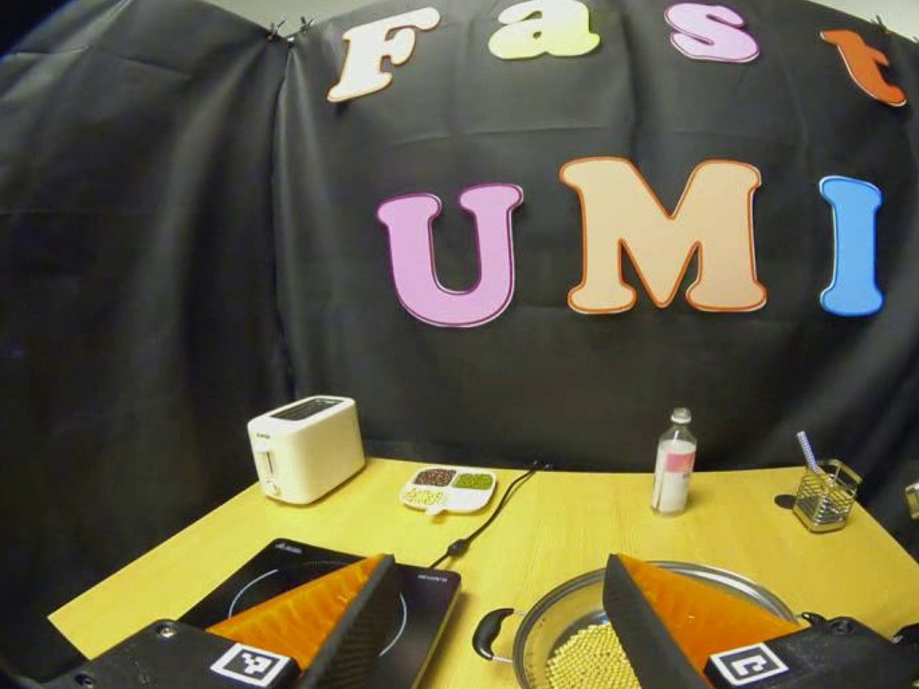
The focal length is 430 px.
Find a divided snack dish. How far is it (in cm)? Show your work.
Position in the image: (448, 488)
Edges: (401, 491), (494, 491)
Size in pixels = 494 - 401 = 93 px
True size ~ 16.0 cm
Depth = focal length * true size / size in pixels = 430 * 16.0 / 93 = 74.0 cm
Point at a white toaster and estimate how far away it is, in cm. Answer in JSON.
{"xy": [306, 448], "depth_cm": 65.7}
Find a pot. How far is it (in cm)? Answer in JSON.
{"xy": [570, 674], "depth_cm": 29.2}
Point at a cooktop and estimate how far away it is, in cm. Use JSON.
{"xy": [435, 593], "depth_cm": 40.1}
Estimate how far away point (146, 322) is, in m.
0.606
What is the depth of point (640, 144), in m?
0.600
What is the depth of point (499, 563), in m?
0.523
